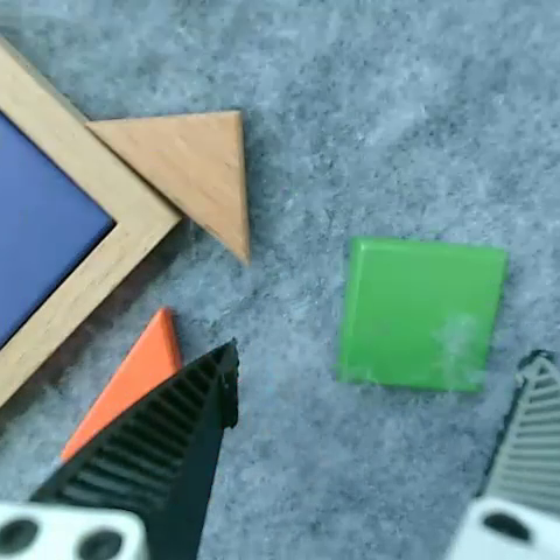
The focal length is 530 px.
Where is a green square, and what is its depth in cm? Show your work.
Location: (420, 313)
Edges: (344, 307), (495, 322)
Apparent size = √((495 - 344)² + (322 - 307)²) = 152 px
Physical size ≈ 3.5 cm
Distance from the camera = focal length × physical size / apparent size = 530 × 3.5 / 152 = 12.2 cm
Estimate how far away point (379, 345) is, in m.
0.127
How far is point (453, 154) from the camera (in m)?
0.116
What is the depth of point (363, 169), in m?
0.119
